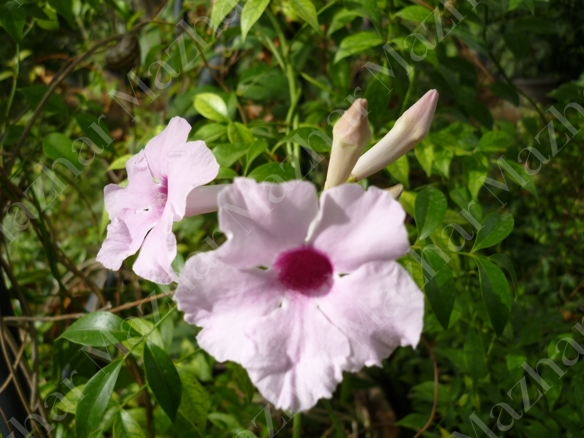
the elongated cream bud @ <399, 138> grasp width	0.9 centimetres
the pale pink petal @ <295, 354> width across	3.0 centimetres
